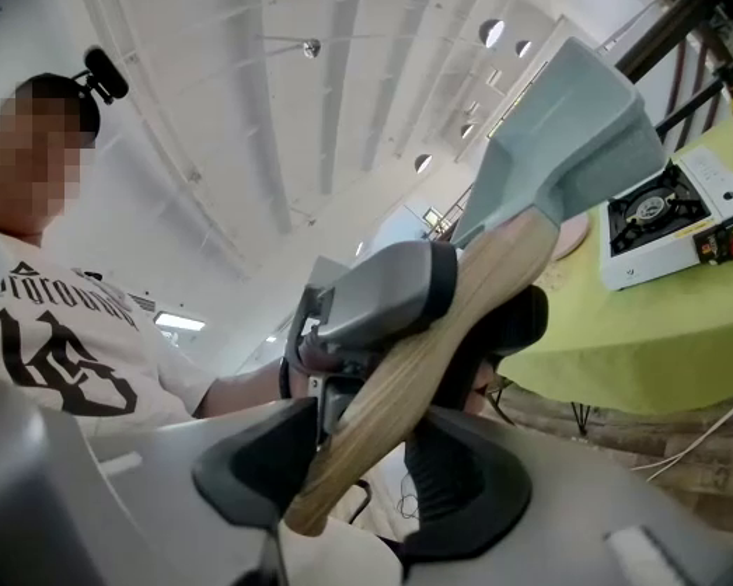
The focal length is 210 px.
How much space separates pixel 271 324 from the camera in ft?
15.09

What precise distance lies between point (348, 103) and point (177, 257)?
4071 millimetres

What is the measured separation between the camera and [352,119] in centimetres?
379.1

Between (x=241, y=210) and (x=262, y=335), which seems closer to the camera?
(x=241, y=210)

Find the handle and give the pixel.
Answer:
(429,355)

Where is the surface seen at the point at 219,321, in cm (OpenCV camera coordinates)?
(-331.6, 64.7, 417.6)

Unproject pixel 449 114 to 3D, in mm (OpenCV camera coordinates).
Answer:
(2822, -6077, 5665)

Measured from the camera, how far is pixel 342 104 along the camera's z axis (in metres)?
3.15

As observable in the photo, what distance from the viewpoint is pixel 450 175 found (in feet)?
22.91

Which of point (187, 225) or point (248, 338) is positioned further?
point (248, 338)

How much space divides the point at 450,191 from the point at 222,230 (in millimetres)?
7186

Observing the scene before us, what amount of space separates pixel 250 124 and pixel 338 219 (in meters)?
3.35

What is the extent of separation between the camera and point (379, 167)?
5975 millimetres

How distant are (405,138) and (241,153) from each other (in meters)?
5.12

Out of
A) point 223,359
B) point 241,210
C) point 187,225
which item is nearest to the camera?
point 187,225

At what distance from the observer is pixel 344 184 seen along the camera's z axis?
5.63 m

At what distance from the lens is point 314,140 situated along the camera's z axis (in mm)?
3613

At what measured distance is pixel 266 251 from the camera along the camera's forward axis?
4777 millimetres
